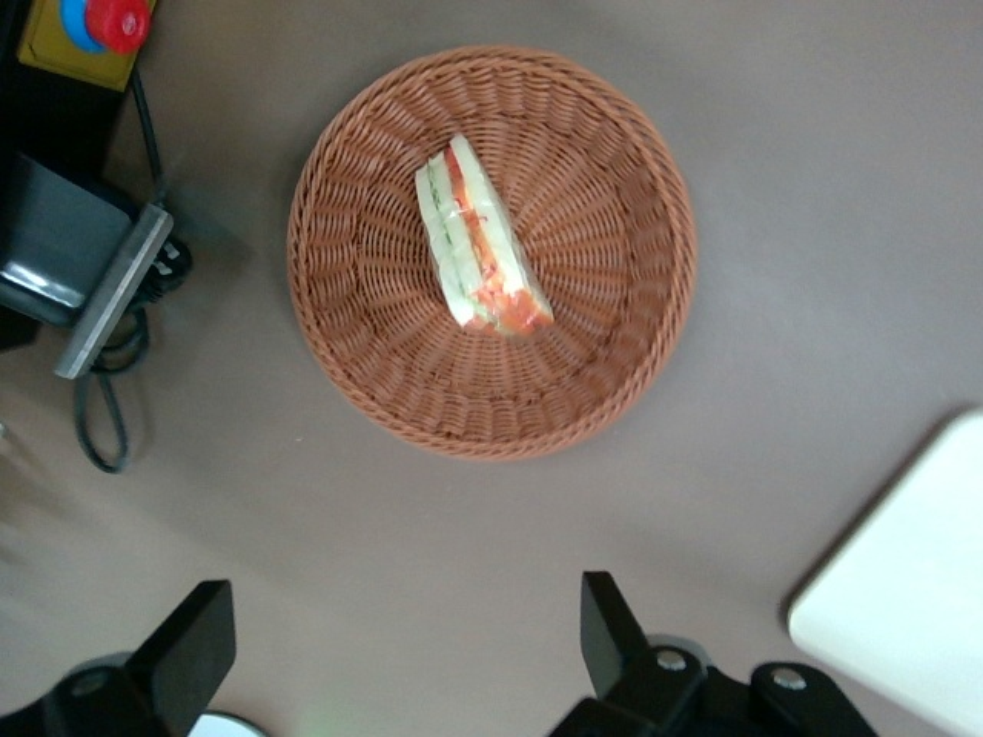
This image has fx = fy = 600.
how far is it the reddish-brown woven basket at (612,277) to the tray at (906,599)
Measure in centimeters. 40.5 cm
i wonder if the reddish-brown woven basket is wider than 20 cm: Yes
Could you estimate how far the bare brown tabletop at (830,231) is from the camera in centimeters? 46.0 cm
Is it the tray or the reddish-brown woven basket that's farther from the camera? The tray
